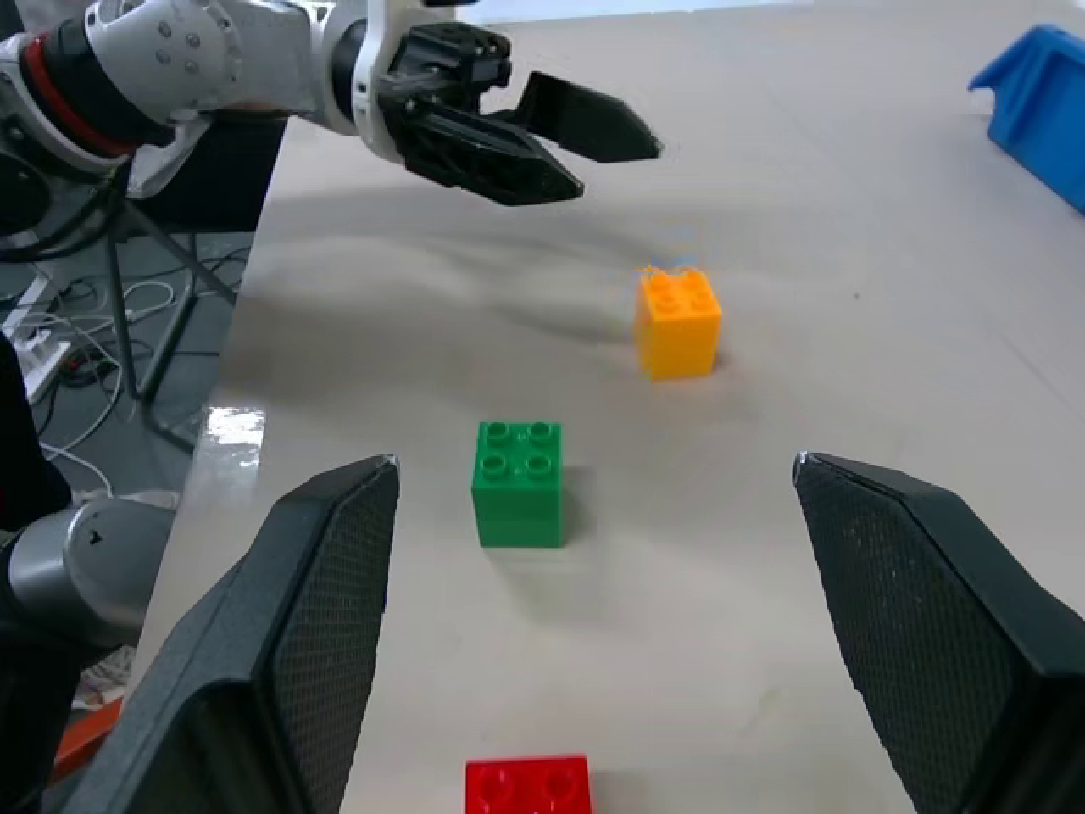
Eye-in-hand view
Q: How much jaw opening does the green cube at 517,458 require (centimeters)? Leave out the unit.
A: 2.8
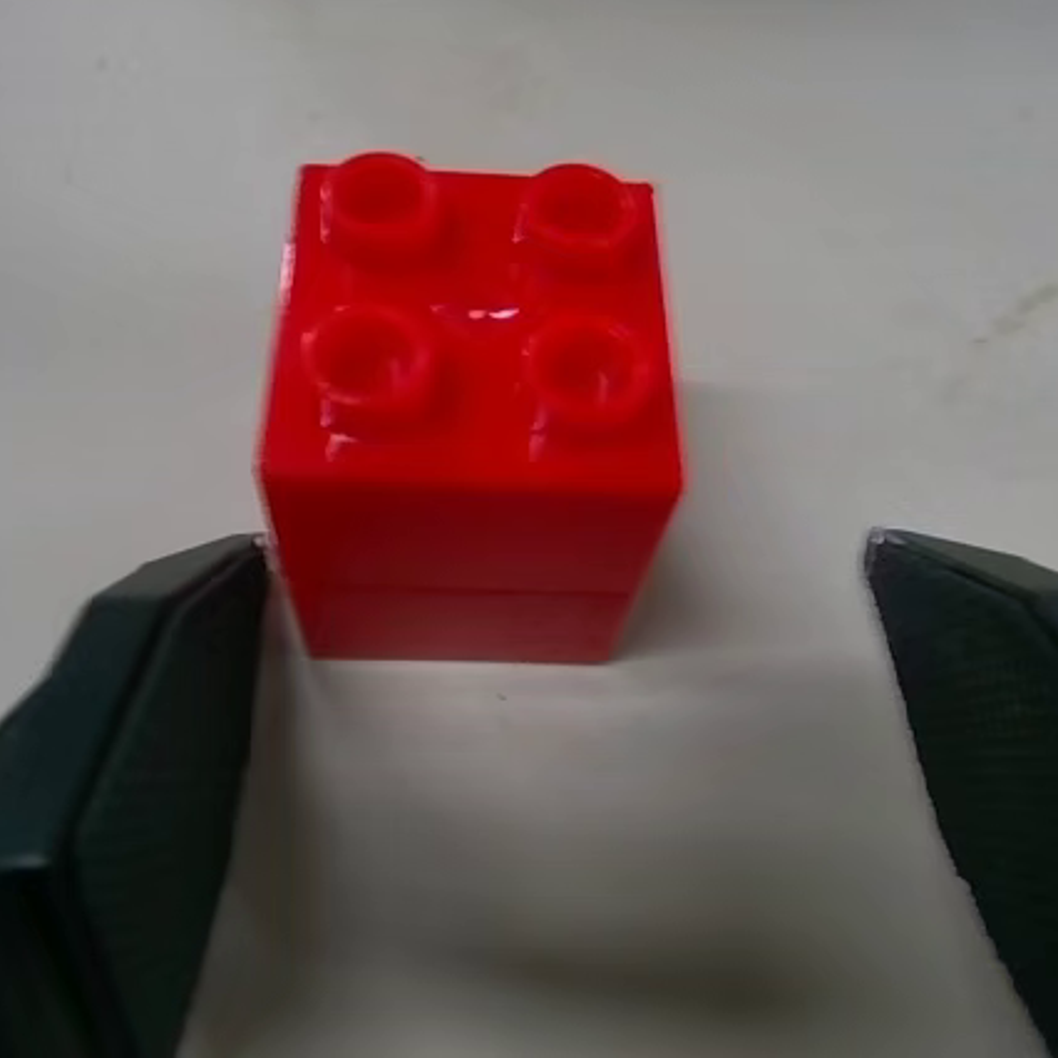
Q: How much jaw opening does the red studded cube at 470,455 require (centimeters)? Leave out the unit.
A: 3.2
